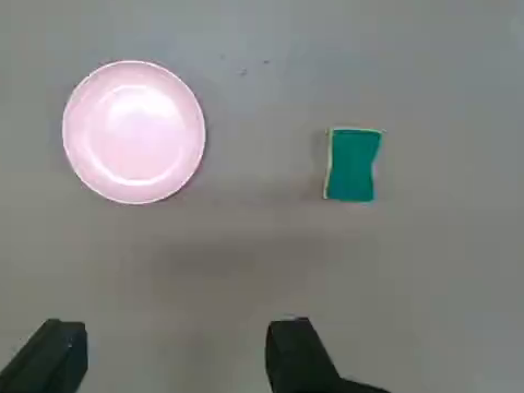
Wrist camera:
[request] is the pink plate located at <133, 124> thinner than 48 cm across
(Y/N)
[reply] Y
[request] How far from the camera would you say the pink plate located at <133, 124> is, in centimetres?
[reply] ~60.4 cm
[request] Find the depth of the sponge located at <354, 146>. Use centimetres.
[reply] ~59.1 cm
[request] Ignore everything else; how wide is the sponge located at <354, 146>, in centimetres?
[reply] ~6.4 cm
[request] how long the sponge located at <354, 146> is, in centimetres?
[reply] ~10.4 cm
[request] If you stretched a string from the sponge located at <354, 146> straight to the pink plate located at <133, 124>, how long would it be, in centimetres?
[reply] ~31.3 cm
